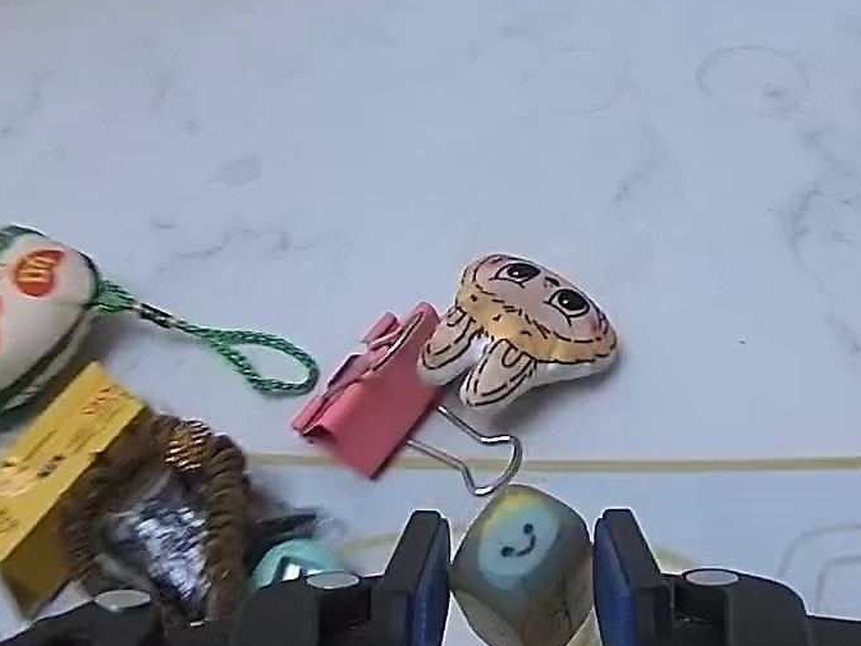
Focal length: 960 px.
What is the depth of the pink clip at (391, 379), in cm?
28.7
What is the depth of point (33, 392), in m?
0.307
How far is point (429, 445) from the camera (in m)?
0.289
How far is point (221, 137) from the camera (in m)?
0.396
